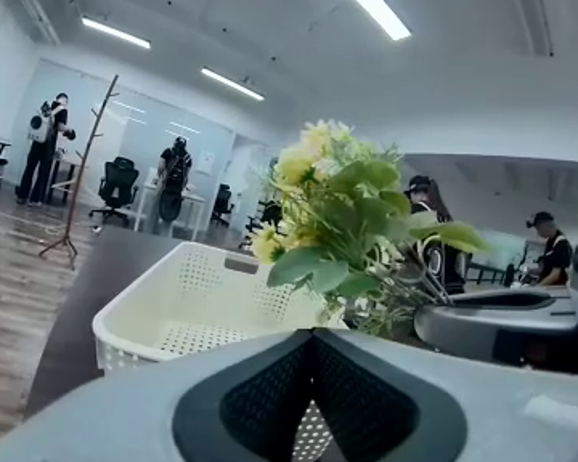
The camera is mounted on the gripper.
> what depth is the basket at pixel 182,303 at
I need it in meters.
0.5
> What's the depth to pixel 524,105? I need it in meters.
1.6
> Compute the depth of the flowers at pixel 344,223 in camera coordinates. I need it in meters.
0.2
